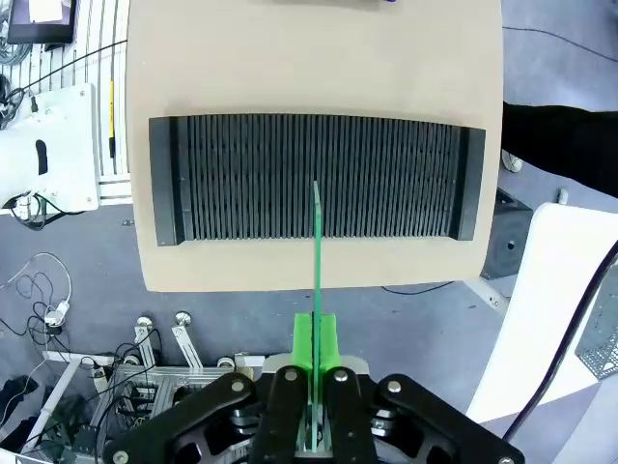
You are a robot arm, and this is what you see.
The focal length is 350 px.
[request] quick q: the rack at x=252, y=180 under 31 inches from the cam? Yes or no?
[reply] yes
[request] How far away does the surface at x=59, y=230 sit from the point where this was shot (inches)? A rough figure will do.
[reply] 52
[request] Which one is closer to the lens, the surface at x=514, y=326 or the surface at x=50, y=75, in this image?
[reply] surface at x=50, y=75
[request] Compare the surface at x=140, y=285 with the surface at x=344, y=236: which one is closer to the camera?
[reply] surface at x=344, y=236
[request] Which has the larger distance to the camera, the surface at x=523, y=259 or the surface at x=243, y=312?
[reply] surface at x=243, y=312
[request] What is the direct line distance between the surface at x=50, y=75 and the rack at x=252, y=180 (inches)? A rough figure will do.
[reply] 20
